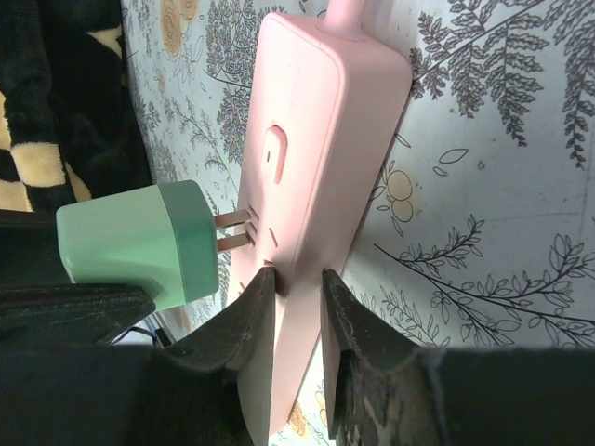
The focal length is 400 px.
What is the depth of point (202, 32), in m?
0.221
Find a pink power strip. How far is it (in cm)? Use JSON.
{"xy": [332, 79], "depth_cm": 9.8}
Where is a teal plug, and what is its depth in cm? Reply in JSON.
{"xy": [138, 241], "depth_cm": 12.0}
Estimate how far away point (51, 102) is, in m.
0.323
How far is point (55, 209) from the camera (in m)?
0.325
